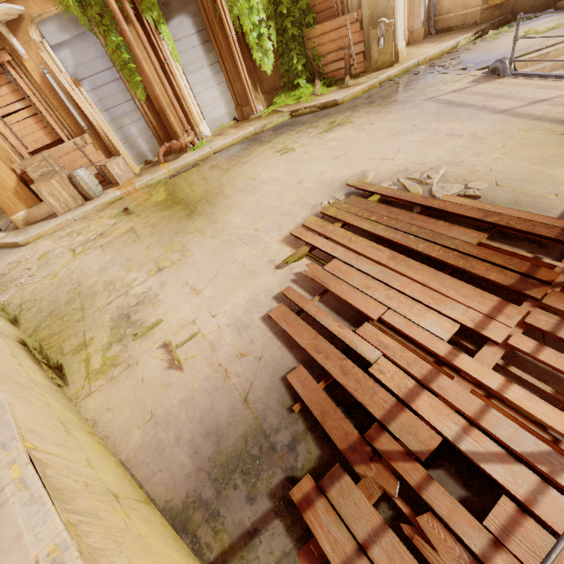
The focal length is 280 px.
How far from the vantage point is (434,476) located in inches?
72.3

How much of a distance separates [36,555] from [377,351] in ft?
7.48

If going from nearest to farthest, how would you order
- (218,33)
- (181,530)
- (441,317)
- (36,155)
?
(181,530) < (441,317) < (36,155) < (218,33)

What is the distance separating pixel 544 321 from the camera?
7.21 ft

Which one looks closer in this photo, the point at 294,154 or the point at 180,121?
the point at 294,154

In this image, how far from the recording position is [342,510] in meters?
1.76

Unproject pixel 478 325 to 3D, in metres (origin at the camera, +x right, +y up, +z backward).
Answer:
(1.62, -0.36, -2.33)

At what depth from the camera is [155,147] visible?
9586 mm

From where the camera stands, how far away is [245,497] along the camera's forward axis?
2.07 meters

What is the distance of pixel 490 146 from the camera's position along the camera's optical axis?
439 cm

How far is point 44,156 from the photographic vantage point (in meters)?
7.74

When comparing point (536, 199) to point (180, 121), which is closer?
point (536, 199)

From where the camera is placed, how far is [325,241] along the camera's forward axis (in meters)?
3.75

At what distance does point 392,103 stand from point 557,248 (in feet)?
19.9

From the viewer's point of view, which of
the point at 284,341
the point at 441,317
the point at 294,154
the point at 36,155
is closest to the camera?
the point at 441,317

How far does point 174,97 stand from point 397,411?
999cm

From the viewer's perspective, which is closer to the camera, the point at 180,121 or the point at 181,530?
the point at 181,530

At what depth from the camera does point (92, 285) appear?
16.7ft

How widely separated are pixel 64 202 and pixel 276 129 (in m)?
6.60

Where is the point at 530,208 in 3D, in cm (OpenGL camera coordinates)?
(285, 84, -323)

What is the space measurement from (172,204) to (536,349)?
6881mm

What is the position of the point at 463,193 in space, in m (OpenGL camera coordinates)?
(2.40, 1.18, -3.74)

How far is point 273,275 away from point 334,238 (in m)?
0.94
